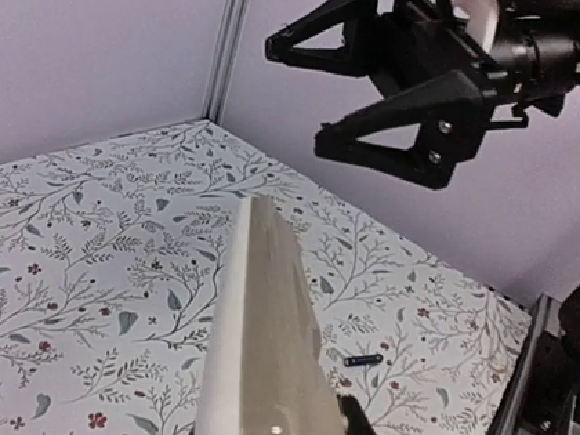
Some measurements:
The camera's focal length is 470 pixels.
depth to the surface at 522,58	0.256 m
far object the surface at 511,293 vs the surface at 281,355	The surface at 511,293
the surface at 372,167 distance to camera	0.245 m
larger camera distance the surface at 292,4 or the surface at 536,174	The surface at 292,4
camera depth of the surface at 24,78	0.582 m
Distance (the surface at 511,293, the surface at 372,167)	0.611 m
